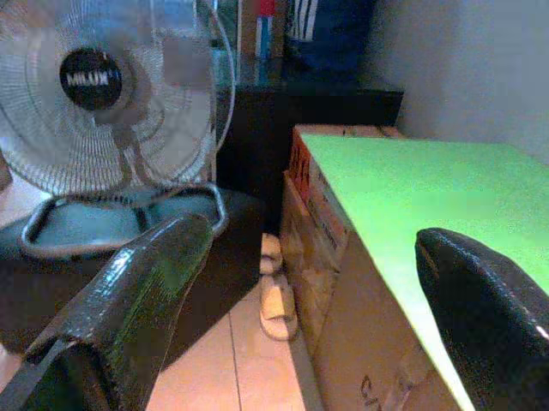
**Question:** Say the depth of the fan at (x=95, y=95). (Unit: mm) Write numbers in words.
**Answer:** Five hundred thirty-eight millimetres

**Question:** How much is the distance from the fan at (x=95, y=95) to pixel (x=402, y=84), in mm? Write numbers in words.
**Answer:** Seven hundred ninety-six millimetres

**Question:** ok so pixel (x=328, y=327) and pixel (x=402, y=84), which one is further away from the camera in this shot
**Answer:** Pixel (x=402, y=84)

**Question:** Between pixel (x=310, y=71) and pixel (x=133, y=327), what's closest to the camera?
**Answer:** Pixel (x=133, y=327)

